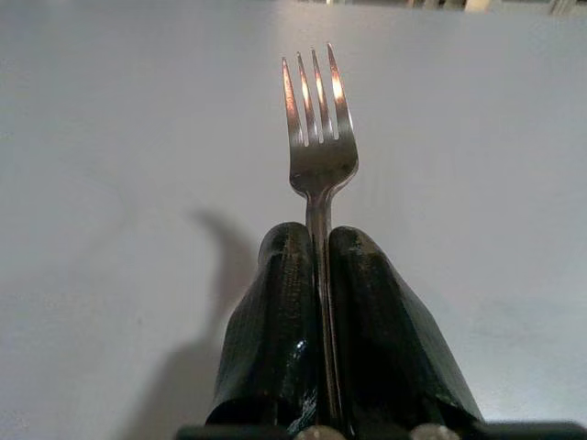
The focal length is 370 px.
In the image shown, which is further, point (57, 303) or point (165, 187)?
point (165, 187)

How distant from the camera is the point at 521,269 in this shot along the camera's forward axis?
0.153m

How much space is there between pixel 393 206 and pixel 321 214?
0.081 m

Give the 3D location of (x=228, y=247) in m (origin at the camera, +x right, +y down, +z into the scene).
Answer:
(-0.027, 0.012, 0.151)

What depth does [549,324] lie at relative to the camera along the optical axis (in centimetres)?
13.4

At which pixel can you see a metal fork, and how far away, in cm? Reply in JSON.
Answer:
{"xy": [316, 137], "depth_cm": 12.4}

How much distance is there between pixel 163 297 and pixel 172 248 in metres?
0.023

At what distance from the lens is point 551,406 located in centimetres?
11.4

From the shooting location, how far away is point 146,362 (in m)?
0.115

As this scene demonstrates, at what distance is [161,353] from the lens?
0.386 feet

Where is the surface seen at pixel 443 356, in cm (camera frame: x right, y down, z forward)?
(2.5, 2.4, 6.3)

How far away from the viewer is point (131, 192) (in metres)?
0.174

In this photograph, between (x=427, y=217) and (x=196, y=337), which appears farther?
(x=427, y=217)

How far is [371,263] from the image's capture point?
75 millimetres

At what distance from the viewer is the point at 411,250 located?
158mm

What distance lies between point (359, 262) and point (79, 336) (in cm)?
10.0

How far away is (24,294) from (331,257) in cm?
11.5

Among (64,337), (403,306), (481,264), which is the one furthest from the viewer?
(481,264)
